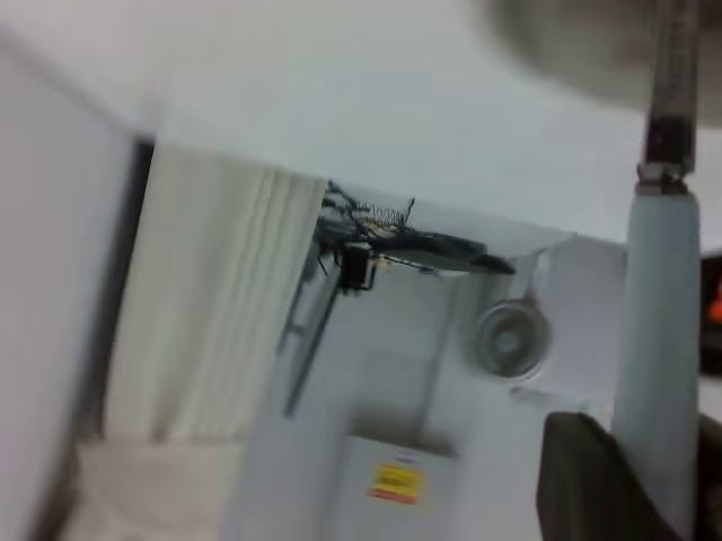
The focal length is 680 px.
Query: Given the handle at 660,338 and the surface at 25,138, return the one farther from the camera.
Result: surface at 25,138
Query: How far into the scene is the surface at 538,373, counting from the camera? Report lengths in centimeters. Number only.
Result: 264.8
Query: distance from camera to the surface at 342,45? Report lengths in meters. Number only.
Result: 0.373
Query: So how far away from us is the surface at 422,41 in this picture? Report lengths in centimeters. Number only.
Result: 34.7
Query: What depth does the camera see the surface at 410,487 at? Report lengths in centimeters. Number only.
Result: 348.1
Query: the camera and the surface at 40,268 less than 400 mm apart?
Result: no
